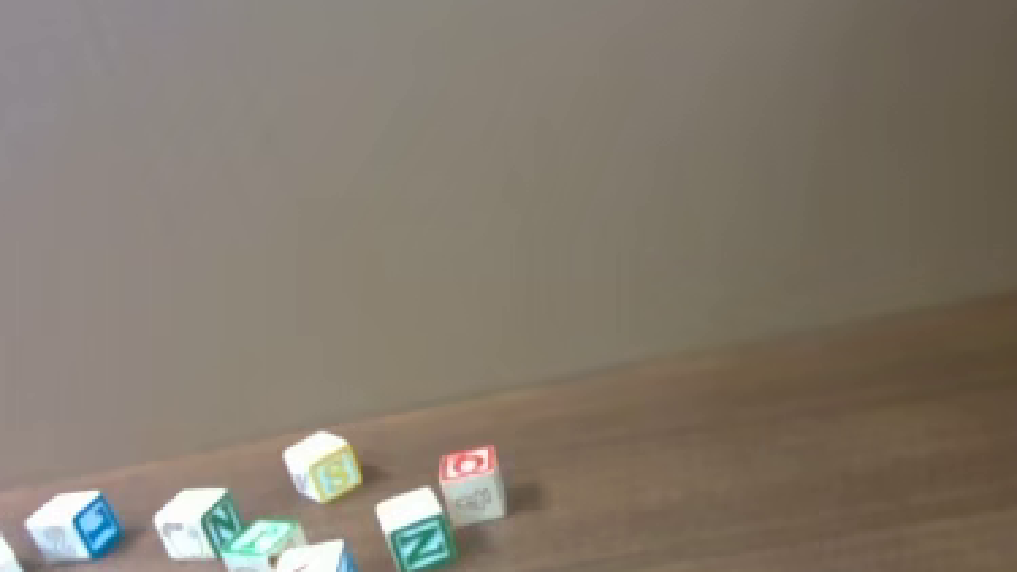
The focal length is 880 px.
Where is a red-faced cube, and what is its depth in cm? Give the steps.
Pixel: (473, 489)
Opposite edges: (464, 450), (480, 522)
Size in pixels = √((480 − 464)² + (522 − 450)²) = 74 px
True size ≈ 4.0 cm
Distance = focal length × true size / size in pixels = 880 × 4.0 / 74 = 47.6 cm
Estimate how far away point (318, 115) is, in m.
0.544
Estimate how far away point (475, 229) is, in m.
0.586
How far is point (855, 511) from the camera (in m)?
0.435
